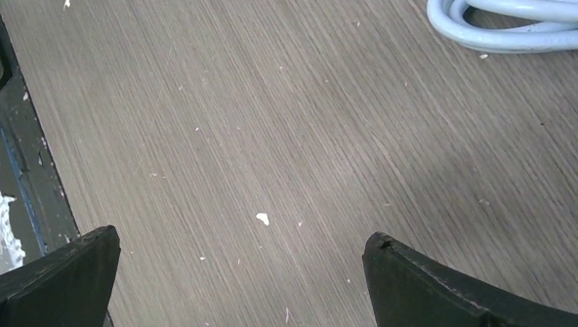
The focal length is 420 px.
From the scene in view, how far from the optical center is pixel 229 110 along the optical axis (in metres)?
0.290

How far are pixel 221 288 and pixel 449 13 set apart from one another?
8.67 inches

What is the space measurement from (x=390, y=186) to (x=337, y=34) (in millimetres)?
93

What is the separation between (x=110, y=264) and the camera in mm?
137

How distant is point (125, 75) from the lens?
34.1 cm

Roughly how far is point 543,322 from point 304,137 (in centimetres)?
19.8

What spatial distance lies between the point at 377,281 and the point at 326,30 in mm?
166

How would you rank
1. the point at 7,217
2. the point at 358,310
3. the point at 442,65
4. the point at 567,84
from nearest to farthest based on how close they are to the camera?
the point at 567,84 → the point at 442,65 → the point at 358,310 → the point at 7,217

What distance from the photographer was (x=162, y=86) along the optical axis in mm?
321

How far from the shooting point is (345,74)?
0.823 ft

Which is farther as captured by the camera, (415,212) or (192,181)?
(192,181)

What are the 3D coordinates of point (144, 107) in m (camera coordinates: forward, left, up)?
(0.331, 0.115, 0.044)

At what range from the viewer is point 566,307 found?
20.1 cm

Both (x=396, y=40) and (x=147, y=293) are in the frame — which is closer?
(x=396, y=40)

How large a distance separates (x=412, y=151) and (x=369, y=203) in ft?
0.121

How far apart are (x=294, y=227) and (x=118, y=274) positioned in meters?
0.181

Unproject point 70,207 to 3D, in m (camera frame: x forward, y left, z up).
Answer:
(0.382, 0.208, -0.041)

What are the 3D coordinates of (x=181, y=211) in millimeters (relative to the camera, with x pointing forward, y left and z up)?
(314, 82, -36)

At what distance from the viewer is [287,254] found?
0.270m

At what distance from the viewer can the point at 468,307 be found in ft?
0.276

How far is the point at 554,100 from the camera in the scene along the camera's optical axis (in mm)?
204

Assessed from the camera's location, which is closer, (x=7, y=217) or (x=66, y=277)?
(x=66, y=277)

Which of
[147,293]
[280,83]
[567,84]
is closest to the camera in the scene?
[567,84]
